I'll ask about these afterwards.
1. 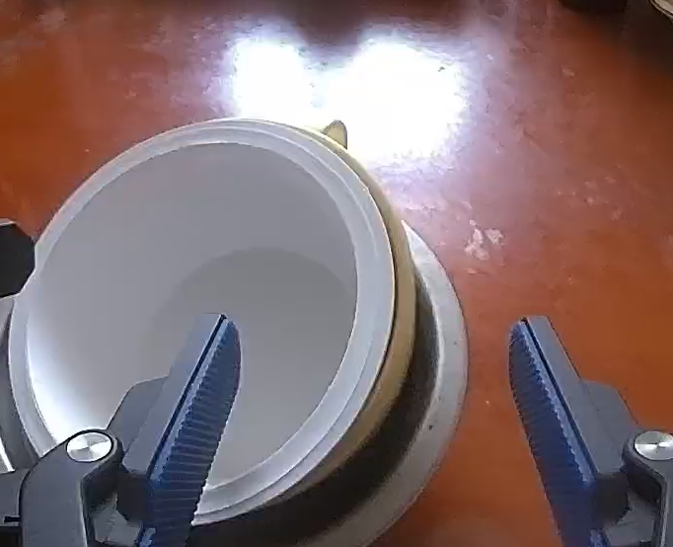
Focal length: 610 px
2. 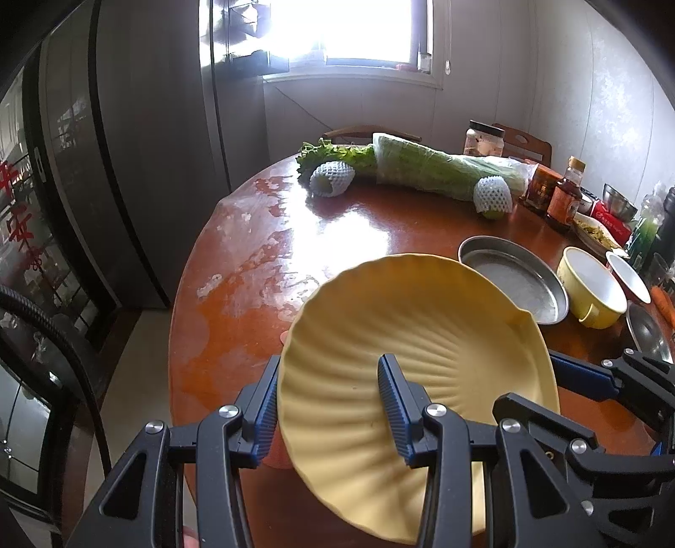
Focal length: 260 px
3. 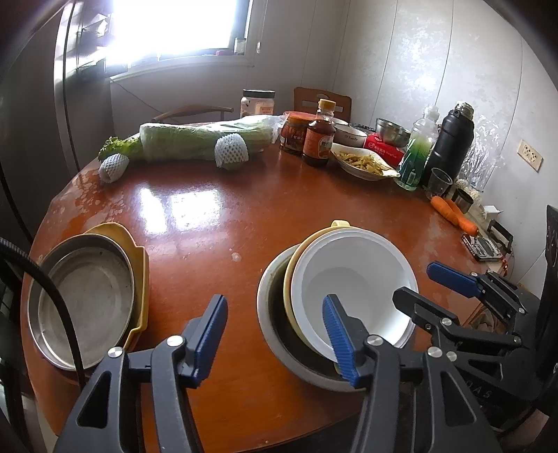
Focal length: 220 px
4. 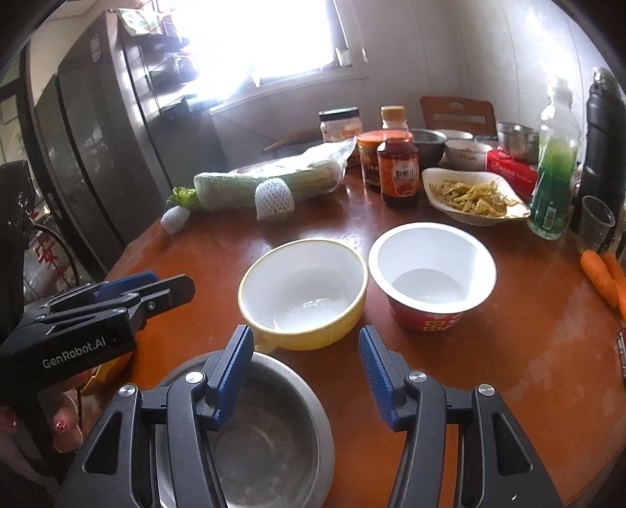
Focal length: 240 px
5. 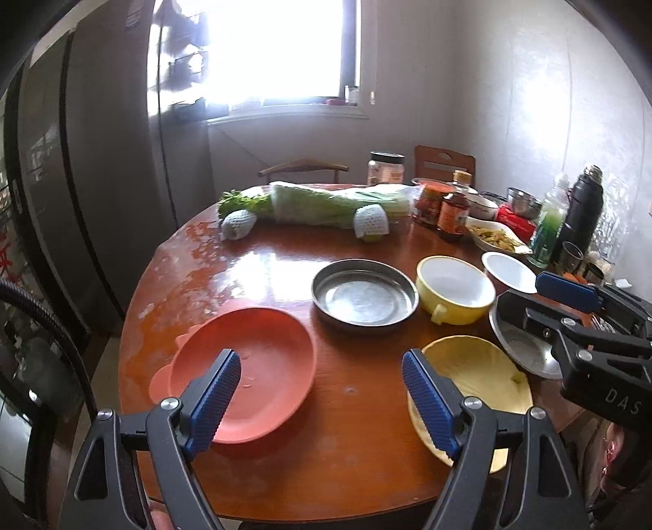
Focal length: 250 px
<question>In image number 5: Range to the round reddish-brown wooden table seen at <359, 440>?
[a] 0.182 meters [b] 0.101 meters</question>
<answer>a</answer>
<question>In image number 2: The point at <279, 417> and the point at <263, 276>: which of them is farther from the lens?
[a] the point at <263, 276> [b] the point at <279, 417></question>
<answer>a</answer>
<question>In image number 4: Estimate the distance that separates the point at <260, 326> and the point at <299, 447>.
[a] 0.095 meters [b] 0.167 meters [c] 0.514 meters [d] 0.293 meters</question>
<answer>a</answer>
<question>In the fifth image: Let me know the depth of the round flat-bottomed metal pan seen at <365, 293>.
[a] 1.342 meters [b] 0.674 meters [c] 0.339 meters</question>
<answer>c</answer>
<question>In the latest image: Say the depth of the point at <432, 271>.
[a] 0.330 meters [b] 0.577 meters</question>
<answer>a</answer>
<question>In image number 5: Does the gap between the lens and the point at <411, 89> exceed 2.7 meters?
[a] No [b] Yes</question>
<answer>a</answer>
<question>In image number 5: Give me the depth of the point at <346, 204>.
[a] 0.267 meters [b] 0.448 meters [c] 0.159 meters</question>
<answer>b</answer>
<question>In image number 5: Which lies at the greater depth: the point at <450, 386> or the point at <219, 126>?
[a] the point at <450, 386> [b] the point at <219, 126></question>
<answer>b</answer>
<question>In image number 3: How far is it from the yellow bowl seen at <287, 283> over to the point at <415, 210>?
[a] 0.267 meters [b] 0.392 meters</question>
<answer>b</answer>
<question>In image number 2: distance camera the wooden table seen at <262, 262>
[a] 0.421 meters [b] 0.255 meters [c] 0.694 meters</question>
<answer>b</answer>
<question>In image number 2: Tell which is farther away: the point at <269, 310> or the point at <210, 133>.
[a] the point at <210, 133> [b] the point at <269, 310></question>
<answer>a</answer>
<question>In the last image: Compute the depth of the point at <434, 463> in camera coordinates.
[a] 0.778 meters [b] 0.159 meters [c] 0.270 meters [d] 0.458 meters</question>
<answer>b</answer>
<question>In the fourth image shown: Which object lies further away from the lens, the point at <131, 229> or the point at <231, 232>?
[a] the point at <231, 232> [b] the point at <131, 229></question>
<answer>b</answer>
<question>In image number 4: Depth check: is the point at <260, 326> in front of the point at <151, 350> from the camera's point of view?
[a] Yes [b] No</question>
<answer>a</answer>
